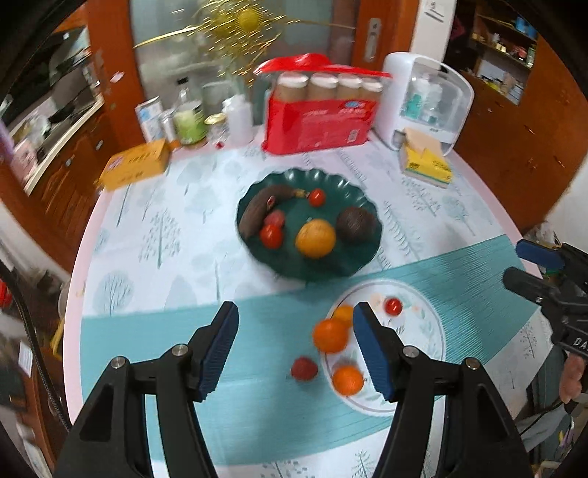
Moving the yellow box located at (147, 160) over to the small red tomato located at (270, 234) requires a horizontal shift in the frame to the right.
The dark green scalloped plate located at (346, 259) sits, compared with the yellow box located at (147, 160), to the right in the photo.
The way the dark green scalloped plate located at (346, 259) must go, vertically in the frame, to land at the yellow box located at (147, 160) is up.
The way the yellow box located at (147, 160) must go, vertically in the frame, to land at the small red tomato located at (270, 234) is down.
